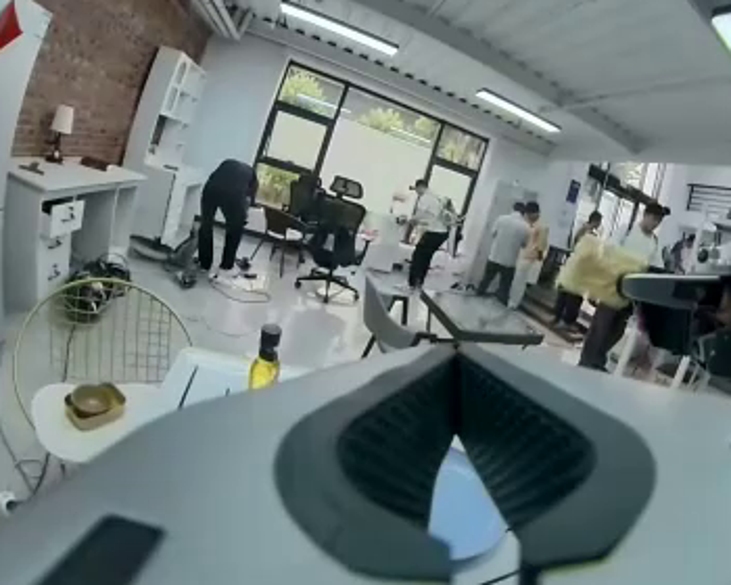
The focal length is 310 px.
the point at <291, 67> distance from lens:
13 feet
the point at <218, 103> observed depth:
12 feet
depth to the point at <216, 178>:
9 feet
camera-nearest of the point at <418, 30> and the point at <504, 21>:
The point at <504, 21>
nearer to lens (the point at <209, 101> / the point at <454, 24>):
The point at <454, 24>
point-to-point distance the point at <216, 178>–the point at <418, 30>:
7 feet
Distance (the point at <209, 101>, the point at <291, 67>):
4 feet
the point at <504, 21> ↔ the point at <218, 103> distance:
12 feet
